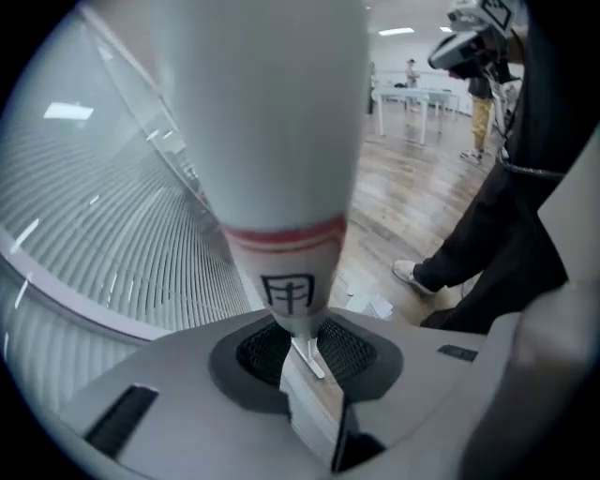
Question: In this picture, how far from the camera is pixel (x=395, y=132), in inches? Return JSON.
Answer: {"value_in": 72.6}

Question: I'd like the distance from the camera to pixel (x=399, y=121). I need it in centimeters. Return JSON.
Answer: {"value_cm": 213.9}

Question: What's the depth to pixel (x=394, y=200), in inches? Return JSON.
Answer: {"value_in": 41.3}

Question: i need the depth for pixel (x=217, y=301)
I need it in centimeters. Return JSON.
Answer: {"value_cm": 47.7}

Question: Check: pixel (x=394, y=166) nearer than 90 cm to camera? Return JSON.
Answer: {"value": false}

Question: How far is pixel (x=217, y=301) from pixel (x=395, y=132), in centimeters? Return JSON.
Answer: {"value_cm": 314.8}

